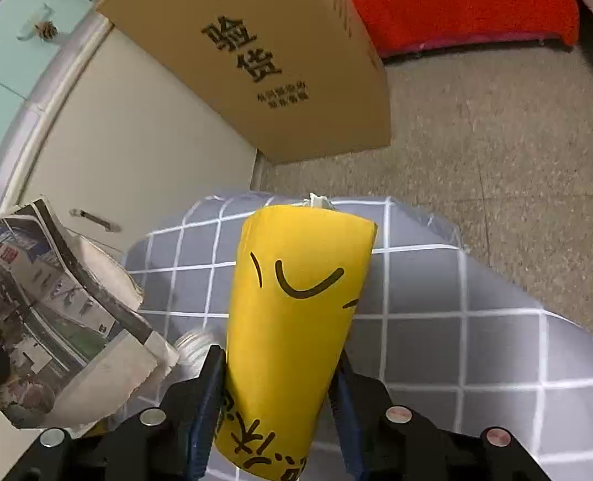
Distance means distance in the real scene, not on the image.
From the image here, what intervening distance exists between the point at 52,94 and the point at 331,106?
0.74 meters

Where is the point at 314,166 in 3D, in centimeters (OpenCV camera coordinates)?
(6.3, -24.9, 113.2)

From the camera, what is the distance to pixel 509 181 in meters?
0.80

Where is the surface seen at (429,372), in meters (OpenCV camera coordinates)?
(0.061, 0.058, 0.138)

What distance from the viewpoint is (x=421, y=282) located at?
6.10 inches

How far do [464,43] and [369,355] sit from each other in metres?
1.21

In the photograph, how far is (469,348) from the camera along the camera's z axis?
0.13 meters

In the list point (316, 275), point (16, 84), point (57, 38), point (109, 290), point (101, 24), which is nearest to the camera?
point (316, 275)

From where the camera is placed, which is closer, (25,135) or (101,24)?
(25,135)

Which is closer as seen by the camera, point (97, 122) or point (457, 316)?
point (457, 316)

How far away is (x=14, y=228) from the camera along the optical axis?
0.481 feet

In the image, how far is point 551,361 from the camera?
0.11 m

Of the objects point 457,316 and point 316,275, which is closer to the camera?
point 316,275

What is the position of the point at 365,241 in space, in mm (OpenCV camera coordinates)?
(22, 0, 108)

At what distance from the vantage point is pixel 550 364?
4.36 inches

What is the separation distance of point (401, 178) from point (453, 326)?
889 mm

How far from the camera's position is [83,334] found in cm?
16.3

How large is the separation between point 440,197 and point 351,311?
886mm

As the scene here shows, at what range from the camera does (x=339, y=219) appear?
0.11 metres

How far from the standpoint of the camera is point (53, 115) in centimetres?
53.4

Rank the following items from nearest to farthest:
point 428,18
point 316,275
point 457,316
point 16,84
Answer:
point 316,275, point 457,316, point 16,84, point 428,18

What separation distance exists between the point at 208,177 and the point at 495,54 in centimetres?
109.3

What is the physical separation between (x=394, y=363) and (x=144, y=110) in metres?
0.83
